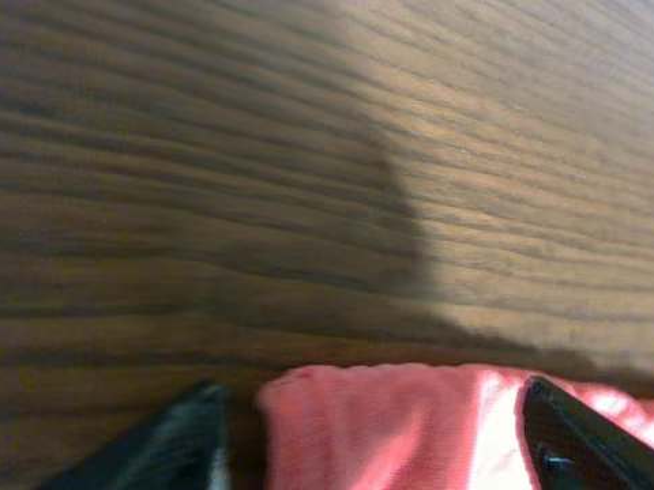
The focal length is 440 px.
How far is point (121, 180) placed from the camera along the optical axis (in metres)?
0.10

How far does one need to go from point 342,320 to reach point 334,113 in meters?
0.05

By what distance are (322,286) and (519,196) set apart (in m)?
0.08

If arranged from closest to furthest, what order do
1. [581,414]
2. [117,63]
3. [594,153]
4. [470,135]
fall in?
[581,414] < [117,63] < [470,135] < [594,153]

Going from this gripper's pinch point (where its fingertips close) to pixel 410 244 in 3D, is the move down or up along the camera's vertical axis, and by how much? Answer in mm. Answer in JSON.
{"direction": "up", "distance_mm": 34}

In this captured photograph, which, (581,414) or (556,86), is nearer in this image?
(581,414)

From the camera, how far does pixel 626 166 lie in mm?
175

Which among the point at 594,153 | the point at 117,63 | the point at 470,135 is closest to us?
the point at 117,63

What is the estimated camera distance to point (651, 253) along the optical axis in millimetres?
184

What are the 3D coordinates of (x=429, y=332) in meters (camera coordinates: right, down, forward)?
(0.031, 0.026, 0.129)

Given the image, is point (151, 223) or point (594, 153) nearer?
point (151, 223)

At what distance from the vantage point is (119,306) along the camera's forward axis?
9.5cm

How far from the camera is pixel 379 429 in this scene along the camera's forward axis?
104 mm

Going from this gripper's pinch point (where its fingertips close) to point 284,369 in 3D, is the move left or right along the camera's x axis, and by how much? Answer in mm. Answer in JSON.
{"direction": "left", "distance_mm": 19}

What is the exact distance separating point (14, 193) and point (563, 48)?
0.17m

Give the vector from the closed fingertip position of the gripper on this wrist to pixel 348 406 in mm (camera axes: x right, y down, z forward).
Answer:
(-3, 4, 10)

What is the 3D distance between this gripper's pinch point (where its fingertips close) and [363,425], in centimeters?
1.2

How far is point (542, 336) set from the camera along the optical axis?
0.15 metres

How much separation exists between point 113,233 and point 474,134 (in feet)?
0.35

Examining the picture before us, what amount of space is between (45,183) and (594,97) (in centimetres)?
18.4

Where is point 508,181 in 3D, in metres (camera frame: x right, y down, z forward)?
(0.062, -0.021, 0.144)

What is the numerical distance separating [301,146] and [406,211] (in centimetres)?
3.6

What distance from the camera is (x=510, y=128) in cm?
14.5

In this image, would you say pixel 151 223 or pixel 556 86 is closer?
pixel 151 223

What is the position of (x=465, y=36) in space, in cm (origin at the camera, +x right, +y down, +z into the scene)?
(4.4, -6.7, 13.7)

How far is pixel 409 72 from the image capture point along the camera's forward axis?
0.13 meters

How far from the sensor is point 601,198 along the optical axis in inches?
6.58
